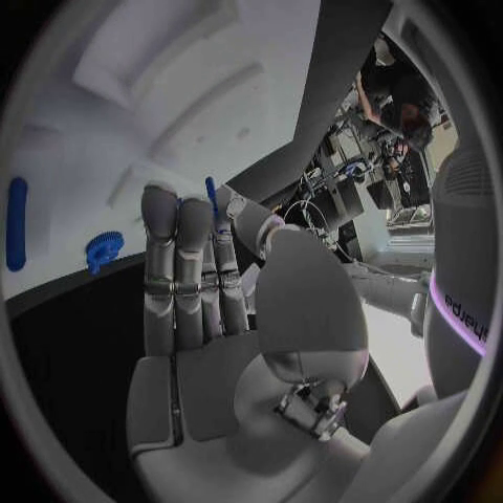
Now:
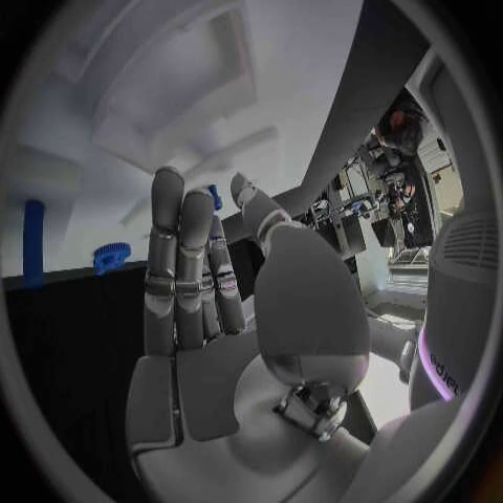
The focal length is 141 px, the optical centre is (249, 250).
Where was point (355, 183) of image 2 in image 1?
[347, 147]
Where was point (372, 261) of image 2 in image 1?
[370, 224]
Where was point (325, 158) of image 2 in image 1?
[315, 107]
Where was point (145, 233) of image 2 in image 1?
[136, 216]
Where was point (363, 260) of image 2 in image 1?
[361, 224]
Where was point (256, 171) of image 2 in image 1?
[245, 122]
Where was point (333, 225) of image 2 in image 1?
[329, 192]
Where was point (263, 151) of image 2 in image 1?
[250, 96]
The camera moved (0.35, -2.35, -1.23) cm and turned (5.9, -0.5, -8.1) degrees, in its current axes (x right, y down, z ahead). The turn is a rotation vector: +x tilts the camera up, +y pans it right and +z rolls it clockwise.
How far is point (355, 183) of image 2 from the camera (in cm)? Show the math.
Match in image 1: (347, 147)
Lens distortion: too large to triangulate
Depth by eye: about 231.7 cm
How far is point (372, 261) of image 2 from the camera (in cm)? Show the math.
Match in image 1: (370, 224)
Lens distortion: too large to triangulate
Depth by eye: about 264.9 cm
